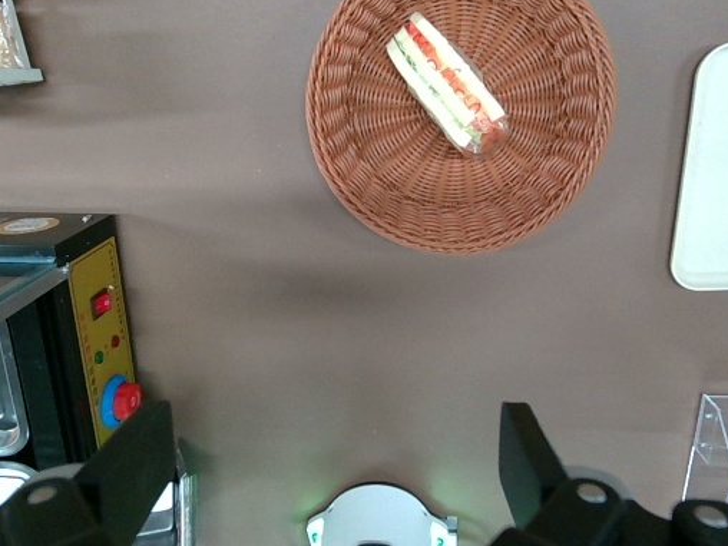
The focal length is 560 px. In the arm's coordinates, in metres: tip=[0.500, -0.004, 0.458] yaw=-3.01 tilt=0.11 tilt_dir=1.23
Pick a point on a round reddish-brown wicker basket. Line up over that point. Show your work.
Round reddish-brown wicker basket: at (364, 162)
Spot straight below the gripper: (389, 170)
Offset right in the picture ≈ -0.027 m
Offset up in the picture ≈ 0.010 m
Picture right, in the arm's axes = (cos(yaw), sin(yaw)) = (cos(-3.01), sin(-3.01)) = (-0.991, -0.131)
Picture up, in the arm's axes = (-sin(yaw), cos(yaw)) = (0.131, -0.991)
Move = offset right * picture right + offset up * picture up = -0.027 * (-0.991, -0.131) + 0.010 * (0.131, -0.991) = (0.028, -0.006) m
Target = tip + move = (0.500, -0.004) + (0.028, -0.006) = (0.528, -0.010) m
Distance to move = sqrt(0.028^2 + (-0.006)^2) = 0.029 m
Already lined up (within 0.02 m)? 0.029 >= 0.02, so no
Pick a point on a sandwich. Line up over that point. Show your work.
Sandwich: at (447, 85)
Spot straight below the gripper: (389, 170)
Offset right in the picture ≈ 0.053 m
Offset up in the picture ≈ 0.089 m
Picture right, in the arm's axes = (cos(yaw), sin(yaw)) = (cos(-3.01), sin(-3.01)) = (-0.991, -0.131)
Picture up, in the arm's axes = (-sin(yaw), cos(yaw)) = (0.131, -0.991)
Move = offset right * picture right + offset up * picture up = 0.053 * (-0.991, -0.131) + 0.089 * (0.131, -0.991) = (-0.041, -0.095) m
Target = tip + move = (0.500, -0.004) + (-0.041, -0.095) = (0.459, -0.099) m
Distance to move = sqrt((-0.041)^2 + (-0.095)^2) = 0.103 m
Already lined up (within 0.02 m)? 0.103 >= 0.02, so no
